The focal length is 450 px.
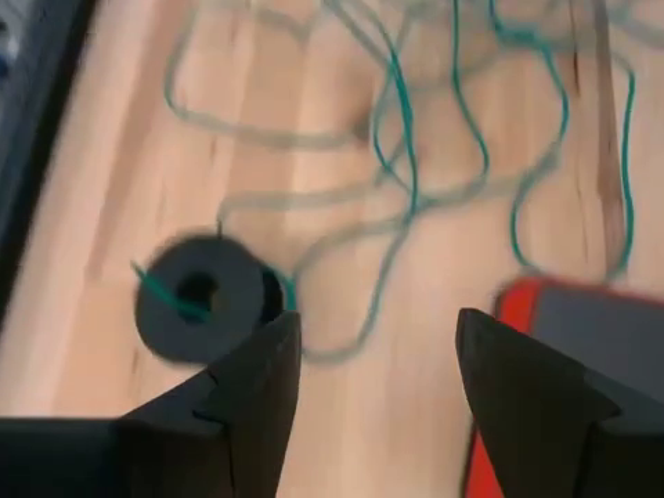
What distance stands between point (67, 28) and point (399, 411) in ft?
1.160

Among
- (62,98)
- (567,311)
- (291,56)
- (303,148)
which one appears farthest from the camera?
(62,98)

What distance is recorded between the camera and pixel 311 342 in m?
0.235

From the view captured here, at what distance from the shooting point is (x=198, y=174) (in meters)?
0.285

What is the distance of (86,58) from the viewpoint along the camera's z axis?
344 mm

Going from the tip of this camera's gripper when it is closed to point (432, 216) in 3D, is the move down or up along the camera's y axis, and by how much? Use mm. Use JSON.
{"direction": "up", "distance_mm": 38}

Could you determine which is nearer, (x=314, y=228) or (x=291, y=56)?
(x=314, y=228)

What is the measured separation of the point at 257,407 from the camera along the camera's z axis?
0.225 feet

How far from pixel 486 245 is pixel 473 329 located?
0.475 ft

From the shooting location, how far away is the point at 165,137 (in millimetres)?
301

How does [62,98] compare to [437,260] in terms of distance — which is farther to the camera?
[62,98]

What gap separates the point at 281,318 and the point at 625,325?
0.421ft

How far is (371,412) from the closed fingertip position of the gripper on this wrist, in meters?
0.124

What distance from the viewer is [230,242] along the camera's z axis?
0.741 ft

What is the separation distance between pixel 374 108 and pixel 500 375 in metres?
0.215

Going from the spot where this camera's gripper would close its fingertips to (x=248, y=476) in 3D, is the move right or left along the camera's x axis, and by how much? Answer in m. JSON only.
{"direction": "left", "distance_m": 0.025}

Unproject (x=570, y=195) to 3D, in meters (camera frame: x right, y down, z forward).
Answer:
(0.122, -0.027, 0.225)

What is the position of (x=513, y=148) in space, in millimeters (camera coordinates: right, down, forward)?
(99, -54, 240)

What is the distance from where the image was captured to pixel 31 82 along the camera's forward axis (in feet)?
1.062

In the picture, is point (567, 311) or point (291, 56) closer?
point (567, 311)

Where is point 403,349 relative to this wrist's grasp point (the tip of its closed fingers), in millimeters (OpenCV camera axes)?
(23, 30, 114)

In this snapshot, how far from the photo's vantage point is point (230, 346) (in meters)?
0.207

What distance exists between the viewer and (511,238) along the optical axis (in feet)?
0.742

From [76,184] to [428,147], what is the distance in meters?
0.235

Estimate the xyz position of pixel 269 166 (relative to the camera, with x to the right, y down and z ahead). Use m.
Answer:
(-0.038, -0.050, 0.274)

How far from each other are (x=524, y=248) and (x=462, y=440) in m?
0.098

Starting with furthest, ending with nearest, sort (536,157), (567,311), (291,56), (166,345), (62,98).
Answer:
(62,98) → (291,56) → (536,157) → (166,345) → (567,311)
